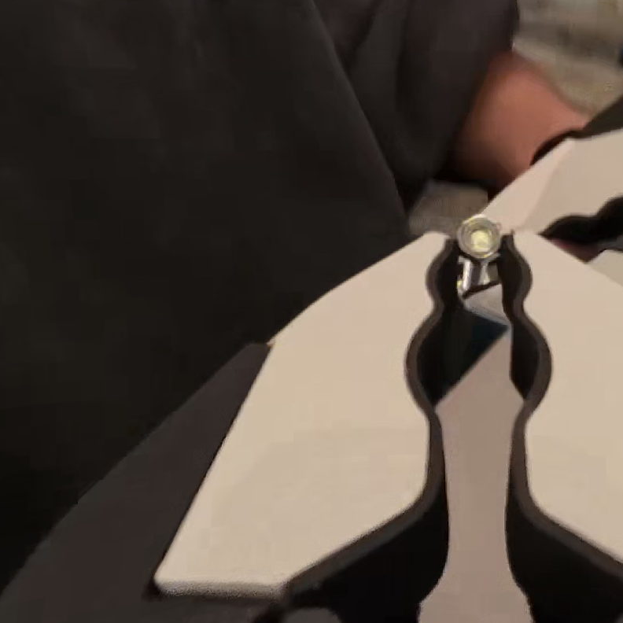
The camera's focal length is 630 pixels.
- the surface at x=267, y=276 observed depth (inches): 15
- the surface at x=34, y=608 distance from lens (inches): 3
- the surface at x=191, y=322 to the surface at x=34, y=608 straight line (inches): 12
- distance camera to the surface at x=191, y=322 (inches): 14
